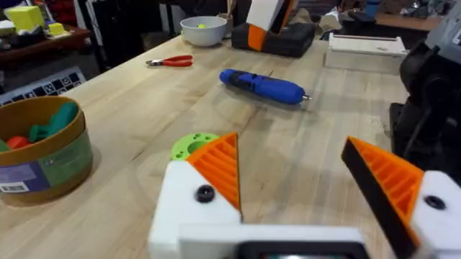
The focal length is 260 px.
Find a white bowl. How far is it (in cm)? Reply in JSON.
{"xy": [203, 30], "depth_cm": 80.4}
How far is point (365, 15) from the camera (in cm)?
154.8
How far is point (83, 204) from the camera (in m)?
0.356
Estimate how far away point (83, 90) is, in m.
0.636
